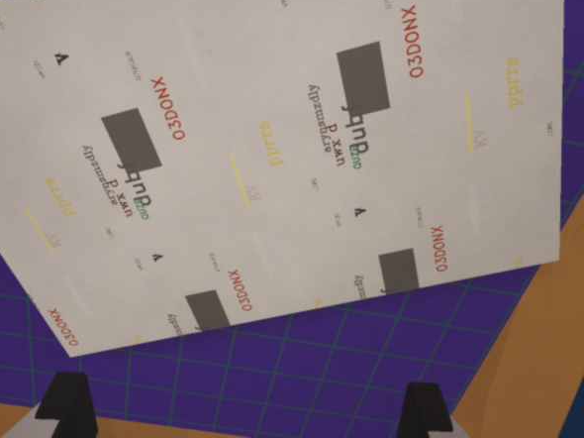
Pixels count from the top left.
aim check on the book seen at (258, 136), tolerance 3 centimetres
yes
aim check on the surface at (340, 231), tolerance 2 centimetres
no
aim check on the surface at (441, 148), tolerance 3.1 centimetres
no
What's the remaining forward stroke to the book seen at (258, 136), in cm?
11.0 centimetres
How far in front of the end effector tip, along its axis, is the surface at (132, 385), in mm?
137 millimetres
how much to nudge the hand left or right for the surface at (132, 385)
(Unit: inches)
left 3.1 inches
